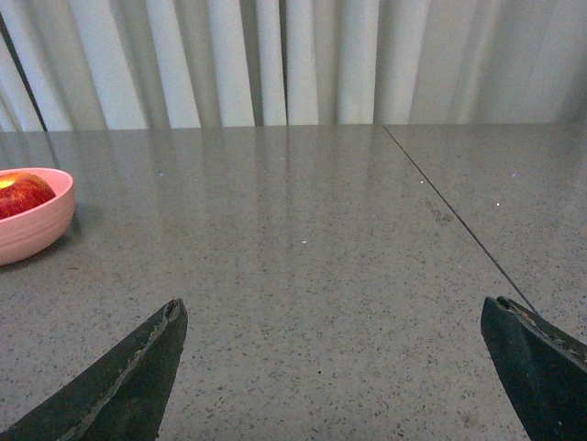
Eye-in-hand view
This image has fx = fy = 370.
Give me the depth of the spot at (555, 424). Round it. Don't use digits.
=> eight centimetres
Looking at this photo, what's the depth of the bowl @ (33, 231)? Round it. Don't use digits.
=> thirty centimetres
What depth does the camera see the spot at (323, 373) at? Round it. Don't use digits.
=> twenty-three centimetres
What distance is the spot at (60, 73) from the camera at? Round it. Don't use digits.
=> sixty-eight centimetres
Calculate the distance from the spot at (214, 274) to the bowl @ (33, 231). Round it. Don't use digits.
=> fifteen centimetres
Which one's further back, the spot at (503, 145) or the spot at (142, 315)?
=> the spot at (503, 145)
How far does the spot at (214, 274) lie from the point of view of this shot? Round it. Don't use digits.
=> thirty-one centimetres
